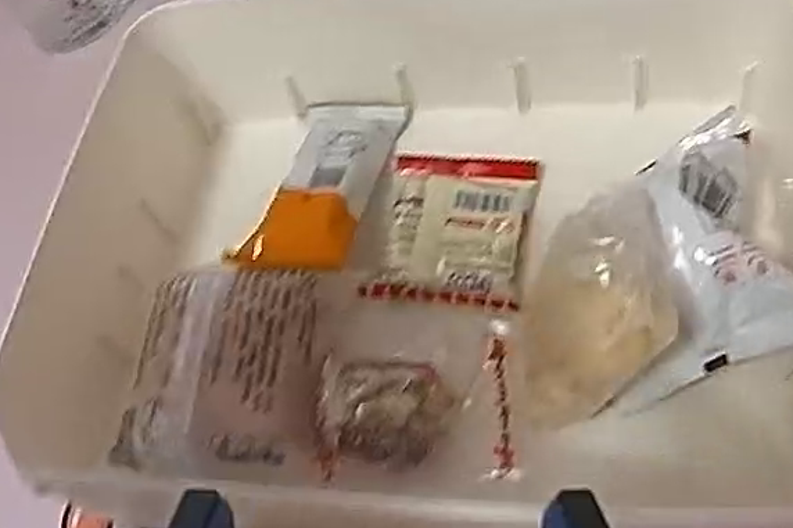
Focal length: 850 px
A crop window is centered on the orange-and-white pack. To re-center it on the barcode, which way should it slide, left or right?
right
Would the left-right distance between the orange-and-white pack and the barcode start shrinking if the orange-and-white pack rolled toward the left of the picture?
no
